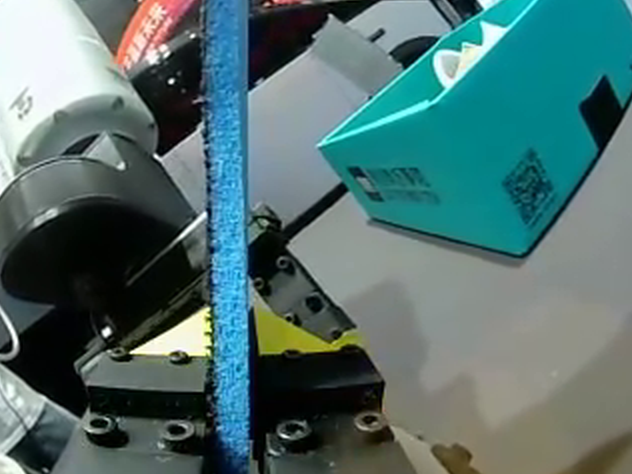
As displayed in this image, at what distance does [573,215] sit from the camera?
0.291 metres

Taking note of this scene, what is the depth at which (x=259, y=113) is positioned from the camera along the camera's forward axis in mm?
2488

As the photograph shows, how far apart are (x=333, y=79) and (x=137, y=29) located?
4524 mm

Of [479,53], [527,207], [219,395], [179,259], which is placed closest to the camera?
[219,395]

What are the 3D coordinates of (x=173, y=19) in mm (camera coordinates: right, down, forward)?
(-2057, -3204, 5403)

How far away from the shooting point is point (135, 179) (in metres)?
0.179

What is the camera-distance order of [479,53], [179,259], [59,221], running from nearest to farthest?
[59,221]
[179,259]
[479,53]

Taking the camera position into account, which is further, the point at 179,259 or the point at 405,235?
the point at 405,235

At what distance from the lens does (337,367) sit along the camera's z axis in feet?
0.292

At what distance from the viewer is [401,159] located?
37.8 centimetres

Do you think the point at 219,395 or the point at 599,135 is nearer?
the point at 219,395

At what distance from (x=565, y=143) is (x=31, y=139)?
377 millimetres

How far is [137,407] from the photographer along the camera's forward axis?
0.248 ft

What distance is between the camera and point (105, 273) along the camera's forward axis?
170mm

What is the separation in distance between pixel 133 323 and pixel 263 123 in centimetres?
243.1

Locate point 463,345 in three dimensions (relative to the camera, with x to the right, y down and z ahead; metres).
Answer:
(0.104, 0.078, 0.279)

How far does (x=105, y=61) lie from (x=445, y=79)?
0.475 m

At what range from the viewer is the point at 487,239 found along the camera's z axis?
33.9cm

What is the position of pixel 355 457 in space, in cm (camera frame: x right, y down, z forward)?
(0.9, 4.1, 7.1)

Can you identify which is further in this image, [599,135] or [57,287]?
[599,135]

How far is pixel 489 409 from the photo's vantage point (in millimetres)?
214

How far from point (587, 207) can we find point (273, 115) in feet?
7.845

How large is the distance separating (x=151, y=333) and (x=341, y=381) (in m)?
0.144
